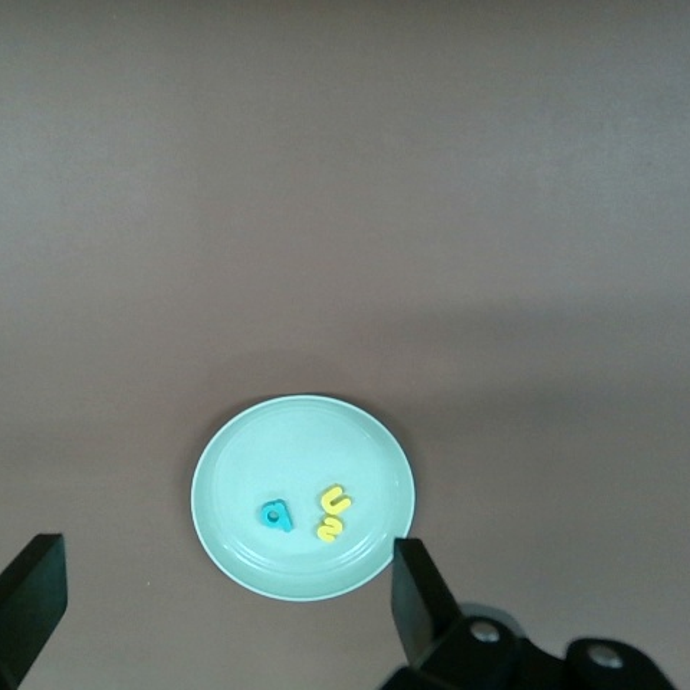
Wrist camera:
Does the blue plate measure less than 3 in from side to side?
no
From the camera, how far is the blue plate? Tell me briefly.
The camera sees the blue plate at a depth of 19.8 in.
